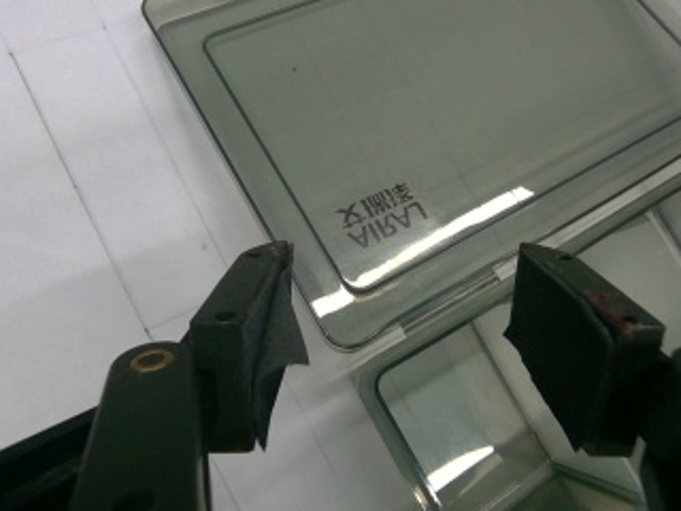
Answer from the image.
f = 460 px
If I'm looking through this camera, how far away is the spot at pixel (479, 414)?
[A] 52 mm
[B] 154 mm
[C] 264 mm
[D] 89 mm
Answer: B
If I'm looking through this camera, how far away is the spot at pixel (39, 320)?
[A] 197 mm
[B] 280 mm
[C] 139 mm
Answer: C
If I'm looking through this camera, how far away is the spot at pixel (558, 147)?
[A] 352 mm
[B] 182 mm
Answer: B
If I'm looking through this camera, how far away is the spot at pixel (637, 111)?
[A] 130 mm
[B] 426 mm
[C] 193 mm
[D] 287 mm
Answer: C
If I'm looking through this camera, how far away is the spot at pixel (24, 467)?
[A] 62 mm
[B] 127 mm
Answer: A
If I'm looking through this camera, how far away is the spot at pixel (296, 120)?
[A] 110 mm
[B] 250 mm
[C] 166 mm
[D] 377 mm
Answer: C
